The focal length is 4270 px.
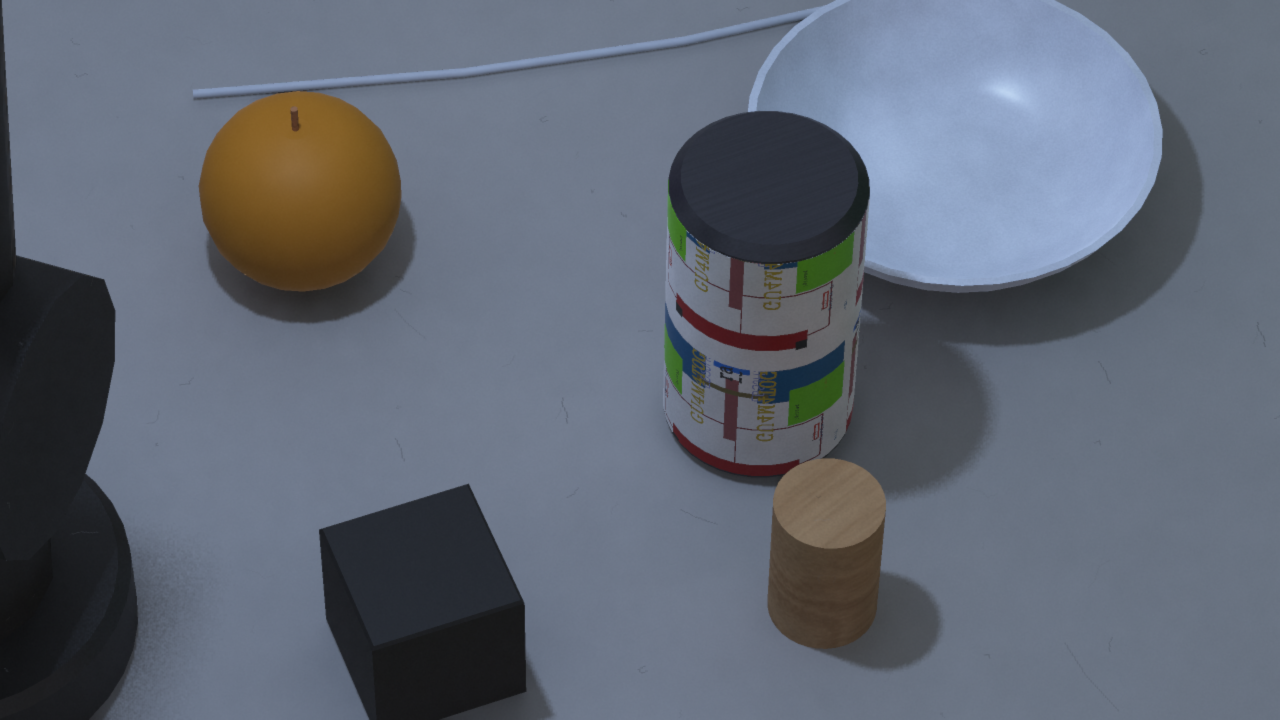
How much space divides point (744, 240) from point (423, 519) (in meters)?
0.139

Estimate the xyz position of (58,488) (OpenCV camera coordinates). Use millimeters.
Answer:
(-181, 40, 1327)

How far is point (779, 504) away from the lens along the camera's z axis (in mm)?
1389

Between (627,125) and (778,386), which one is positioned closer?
(778,386)

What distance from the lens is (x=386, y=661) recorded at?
136.4 cm

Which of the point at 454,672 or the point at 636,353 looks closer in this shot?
the point at 454,672

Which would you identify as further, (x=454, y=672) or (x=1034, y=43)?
(x=1034, y=43)

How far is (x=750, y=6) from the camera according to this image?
1.607m

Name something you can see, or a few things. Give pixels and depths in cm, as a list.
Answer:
- block (424, 608): 136.6 cm
- cylinder (825, 553): 138.0 cm

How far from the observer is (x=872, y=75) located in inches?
61.76

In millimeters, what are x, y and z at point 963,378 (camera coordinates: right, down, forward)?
(113, 6, 1495)

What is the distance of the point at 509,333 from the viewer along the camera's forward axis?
4.940 ft

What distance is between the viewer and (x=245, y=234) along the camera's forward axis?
1.477 m

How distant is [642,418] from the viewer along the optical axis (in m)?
1.482

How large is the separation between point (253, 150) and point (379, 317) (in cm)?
7.9

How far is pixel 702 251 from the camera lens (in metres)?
1.382

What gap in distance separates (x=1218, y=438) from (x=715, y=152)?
0.216 metres

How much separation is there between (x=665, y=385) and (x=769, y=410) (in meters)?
0.048
